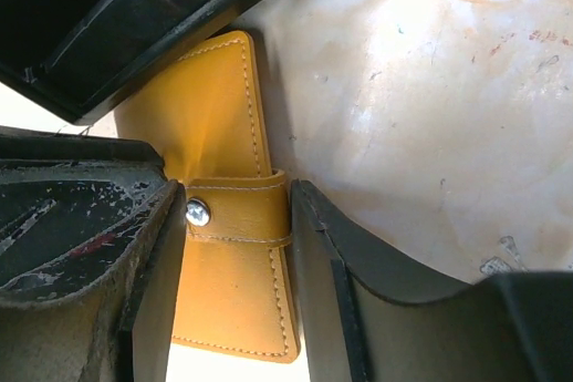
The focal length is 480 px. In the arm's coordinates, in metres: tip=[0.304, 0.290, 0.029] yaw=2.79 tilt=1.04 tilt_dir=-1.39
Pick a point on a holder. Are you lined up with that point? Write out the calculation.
Holder: pixel (210, 111)
Going straight down, the gripper lands at: (240, 189)
Gap right in the picture ≈ -0.014 m
Gap up in the picture ≈ 0.025 m
Picture right, in the arm's axes = (cos(yaw), sin(yaw)) = (cos(2.79), sin(2.79)) = (-0.939, 0.344)
Picture up, in the arm's axes = (-sin(yaw), cos(yaw)) = (-0.344, -0.939)
Move = gap right * picture right + gap up * picture up = -0.014 * (-0.939, 0.344) + 0.025 * (-0.344, -0.939) = (0.005, -0.028) m
Target = tip + move = (0.304, 0.290) + (0.005, -0.028) = (0.309, 0.262) m
Distance to move = sqrt(0.005^2 + (-0.028)^2) = 0.028 m
Lined up (within 0.02 m)? 0.028 >= 0.02, so no
